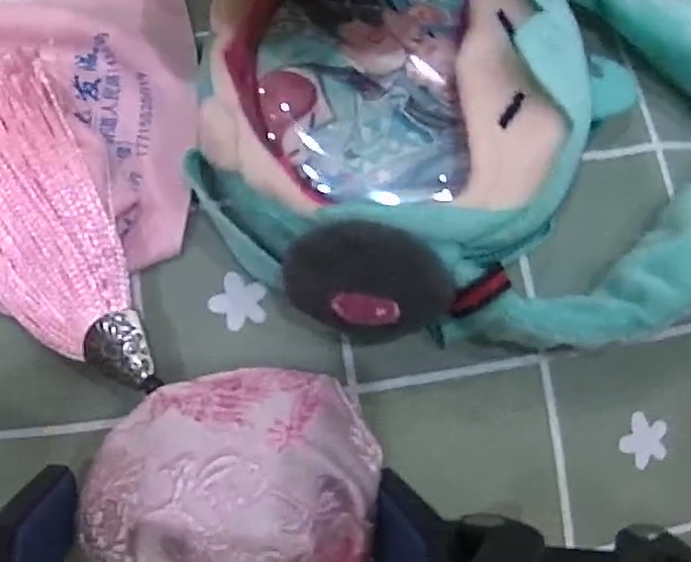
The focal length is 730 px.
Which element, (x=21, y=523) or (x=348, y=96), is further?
(x=348, y=96)

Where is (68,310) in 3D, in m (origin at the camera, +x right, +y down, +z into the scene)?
(-0.060, 0.006, 0.153)

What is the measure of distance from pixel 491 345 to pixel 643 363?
0.04 m

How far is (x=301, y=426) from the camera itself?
0.419 feet

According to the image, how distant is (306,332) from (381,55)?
0.222 feet

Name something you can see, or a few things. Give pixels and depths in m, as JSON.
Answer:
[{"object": "teal plush bag", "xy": [531, 138], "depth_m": 0.159}, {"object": "pink tassel", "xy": [26, 197], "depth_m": 0.153}, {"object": "pink embroidered sachet", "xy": [234, 514], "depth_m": 0.116}]

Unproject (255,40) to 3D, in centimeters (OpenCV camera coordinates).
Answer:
(-2.0, -5.7, 17.0)

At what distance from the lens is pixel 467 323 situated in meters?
0.16

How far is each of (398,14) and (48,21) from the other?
9.1 centimetres

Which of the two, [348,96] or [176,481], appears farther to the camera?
[348,96]

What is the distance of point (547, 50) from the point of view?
159 mm

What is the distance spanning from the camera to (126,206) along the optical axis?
0.17 meters

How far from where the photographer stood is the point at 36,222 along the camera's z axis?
15.2 cm

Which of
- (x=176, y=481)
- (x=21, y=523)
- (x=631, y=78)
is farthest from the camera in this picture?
(x=631, y=78)

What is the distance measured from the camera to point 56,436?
0.16 meters

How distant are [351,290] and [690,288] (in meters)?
0.08

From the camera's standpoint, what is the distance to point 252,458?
0.12 m

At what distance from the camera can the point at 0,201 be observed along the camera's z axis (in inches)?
5.98
